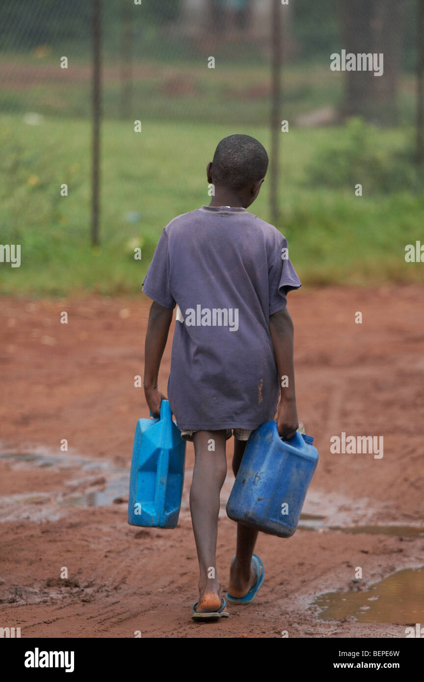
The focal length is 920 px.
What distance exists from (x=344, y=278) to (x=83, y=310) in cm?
294

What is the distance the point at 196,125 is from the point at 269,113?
318 cm

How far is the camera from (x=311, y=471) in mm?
3273

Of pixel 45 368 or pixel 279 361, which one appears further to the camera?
pixel 45 368

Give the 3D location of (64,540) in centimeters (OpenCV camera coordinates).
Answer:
(-65, 88, 404)

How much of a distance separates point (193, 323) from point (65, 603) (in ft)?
3.74

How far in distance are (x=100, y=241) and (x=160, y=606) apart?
7.38 m

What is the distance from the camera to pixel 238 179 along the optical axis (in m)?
3.23

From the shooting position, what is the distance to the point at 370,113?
15508 mm

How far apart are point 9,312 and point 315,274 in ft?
10.8

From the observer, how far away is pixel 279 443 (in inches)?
125

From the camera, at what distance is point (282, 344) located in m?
3.20

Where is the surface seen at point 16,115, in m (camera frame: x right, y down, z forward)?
(-2.58, -2.97, 12.06)

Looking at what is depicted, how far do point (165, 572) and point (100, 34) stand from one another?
7465 millimetres

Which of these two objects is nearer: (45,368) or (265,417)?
(265,417)

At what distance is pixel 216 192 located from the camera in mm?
3281

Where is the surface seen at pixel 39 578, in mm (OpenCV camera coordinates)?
(-679, 937, 3615)

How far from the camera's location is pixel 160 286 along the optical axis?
3.23 metres

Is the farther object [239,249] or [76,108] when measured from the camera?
[76,108]

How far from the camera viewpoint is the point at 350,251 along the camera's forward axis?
1059 centimetres

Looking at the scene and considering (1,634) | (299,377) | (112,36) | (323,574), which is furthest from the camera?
(112,36)

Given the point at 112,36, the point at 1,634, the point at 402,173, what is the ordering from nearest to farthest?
the point at 1,634, the point at 402,173, the point at 112,36

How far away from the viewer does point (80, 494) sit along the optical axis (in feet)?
15.3
